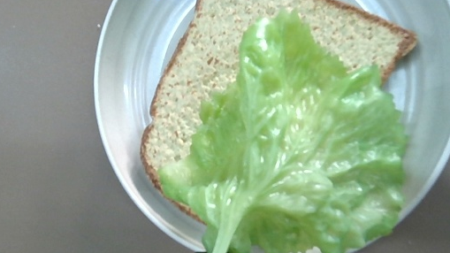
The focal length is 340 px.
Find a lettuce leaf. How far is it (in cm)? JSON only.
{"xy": [292, 170], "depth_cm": 13.0}
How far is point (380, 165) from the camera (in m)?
0.136
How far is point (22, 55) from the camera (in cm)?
24.9
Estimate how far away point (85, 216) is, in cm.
24.2
